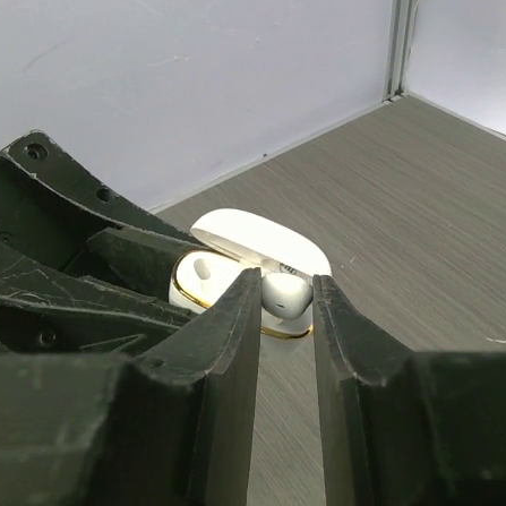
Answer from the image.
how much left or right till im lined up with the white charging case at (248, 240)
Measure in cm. 1.3 left
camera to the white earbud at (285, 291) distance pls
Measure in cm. 14.4
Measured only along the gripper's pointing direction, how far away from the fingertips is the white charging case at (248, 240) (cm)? 1.5
